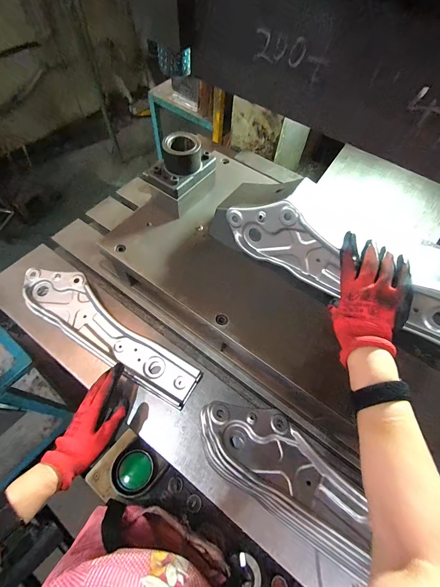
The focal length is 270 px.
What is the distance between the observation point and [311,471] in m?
0.410

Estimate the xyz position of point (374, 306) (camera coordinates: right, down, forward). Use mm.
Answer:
(201, 17, 355)

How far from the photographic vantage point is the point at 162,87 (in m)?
1.273

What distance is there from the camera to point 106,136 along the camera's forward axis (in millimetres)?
2303

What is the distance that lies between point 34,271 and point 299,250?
565 mm

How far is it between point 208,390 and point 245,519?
210mm

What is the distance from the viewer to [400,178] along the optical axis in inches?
39.63

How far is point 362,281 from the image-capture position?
14.45 inches

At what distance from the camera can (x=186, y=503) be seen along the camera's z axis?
0.547 m

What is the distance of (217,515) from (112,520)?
0.211 metres

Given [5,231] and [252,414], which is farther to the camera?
[5,231]

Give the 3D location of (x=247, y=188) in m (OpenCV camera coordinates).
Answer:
(0.054, -0.205, 0.534)

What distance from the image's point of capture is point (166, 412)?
20.34 inches

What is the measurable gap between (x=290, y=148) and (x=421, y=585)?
1.028 meters

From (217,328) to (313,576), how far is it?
398mm

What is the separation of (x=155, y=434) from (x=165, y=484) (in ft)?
0.472

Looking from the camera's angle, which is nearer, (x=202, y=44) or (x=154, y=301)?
(x=202, y=44)

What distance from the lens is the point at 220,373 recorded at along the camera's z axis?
0.597 meters

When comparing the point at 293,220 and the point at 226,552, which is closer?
the point at 293,220

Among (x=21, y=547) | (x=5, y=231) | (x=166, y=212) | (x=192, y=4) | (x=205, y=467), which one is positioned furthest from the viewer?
(x=5, y=231)

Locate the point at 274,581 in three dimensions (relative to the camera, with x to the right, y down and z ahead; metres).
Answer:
(0.100, 0.533, 0.503)

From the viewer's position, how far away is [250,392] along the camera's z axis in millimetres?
578

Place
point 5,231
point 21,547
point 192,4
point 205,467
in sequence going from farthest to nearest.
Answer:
point 5,231 > point 205,467 > point 21,547 > point 192,4
